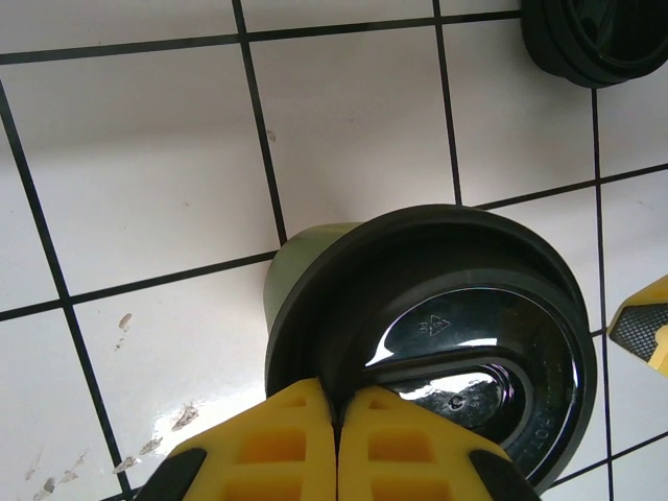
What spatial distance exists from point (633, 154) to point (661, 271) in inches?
3.40

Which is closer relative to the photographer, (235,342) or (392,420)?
(392,420)

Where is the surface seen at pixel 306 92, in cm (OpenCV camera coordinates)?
(-1.2, -7.6, 19.6)

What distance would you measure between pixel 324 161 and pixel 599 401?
252 mm

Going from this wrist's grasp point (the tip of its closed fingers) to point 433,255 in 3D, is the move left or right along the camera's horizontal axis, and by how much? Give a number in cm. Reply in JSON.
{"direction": "right", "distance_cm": 2.1}

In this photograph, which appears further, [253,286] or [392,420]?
[253,286]

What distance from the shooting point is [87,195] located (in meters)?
0.176

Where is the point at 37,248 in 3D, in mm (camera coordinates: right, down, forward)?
(-125, -2, 174)

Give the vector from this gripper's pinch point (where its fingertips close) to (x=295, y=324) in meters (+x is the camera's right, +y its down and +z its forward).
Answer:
(-0.010, -0.018, 0.001)

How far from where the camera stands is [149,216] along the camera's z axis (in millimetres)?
184

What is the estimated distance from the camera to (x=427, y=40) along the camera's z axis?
0.686 ft

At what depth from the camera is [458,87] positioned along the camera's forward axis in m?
0.218

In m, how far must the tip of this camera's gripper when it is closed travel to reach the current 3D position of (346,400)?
0.013

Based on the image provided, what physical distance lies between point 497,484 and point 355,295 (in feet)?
0.142

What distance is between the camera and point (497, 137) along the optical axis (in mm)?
229

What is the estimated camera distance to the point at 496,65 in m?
0.222

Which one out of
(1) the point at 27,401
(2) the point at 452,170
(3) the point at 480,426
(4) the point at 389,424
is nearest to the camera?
(4) the point at 389,424

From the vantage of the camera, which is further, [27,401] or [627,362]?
[627,362]

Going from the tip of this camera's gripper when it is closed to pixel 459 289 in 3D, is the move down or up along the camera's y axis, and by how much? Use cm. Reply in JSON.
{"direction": "up", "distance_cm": 2.7}

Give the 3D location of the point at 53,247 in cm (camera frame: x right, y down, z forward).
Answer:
(-11.9, -0.2, 17.5)

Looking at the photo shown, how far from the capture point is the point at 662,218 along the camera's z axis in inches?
10.80

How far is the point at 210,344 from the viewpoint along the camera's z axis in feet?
0.659

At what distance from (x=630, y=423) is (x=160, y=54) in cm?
37.6

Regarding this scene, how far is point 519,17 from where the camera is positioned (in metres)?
0.222

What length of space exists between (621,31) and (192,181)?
0.236 metres

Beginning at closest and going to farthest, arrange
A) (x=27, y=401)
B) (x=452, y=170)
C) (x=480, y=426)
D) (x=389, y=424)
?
1. (x=389, y=424)
2. (x=480, y=426)
3. (x=27, y=401)
4. (x=452, y=170)

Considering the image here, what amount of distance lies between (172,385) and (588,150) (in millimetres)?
269
